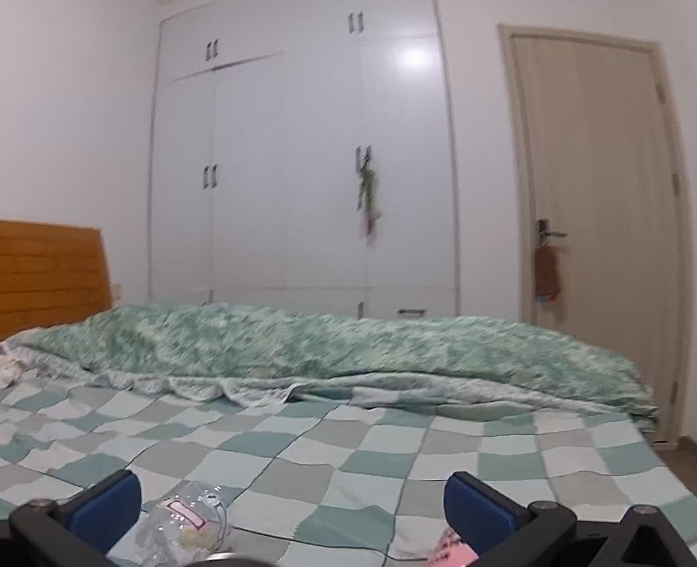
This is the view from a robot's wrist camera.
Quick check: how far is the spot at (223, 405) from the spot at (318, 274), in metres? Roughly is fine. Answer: 1.38
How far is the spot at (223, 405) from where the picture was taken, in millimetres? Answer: 947
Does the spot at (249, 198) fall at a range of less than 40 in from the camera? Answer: no
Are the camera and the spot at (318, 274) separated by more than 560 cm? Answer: no
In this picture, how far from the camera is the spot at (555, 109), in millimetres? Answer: 2020
